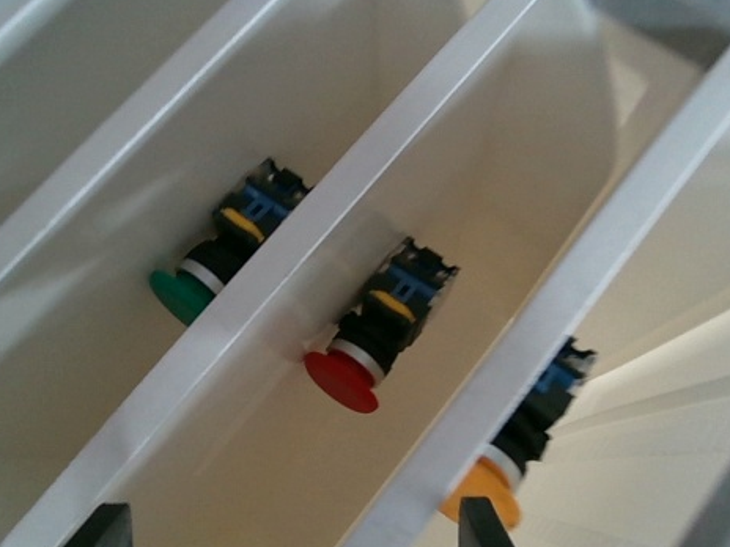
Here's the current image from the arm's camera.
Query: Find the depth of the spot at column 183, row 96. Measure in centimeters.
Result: 19.0
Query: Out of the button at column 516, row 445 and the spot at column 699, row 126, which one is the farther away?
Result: button at column 516, row 445
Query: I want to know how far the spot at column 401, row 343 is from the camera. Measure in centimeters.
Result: 24.3
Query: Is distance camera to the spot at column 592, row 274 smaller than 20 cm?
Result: yes
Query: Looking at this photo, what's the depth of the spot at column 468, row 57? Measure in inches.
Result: 7.5
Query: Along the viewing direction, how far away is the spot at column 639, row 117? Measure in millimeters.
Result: 216
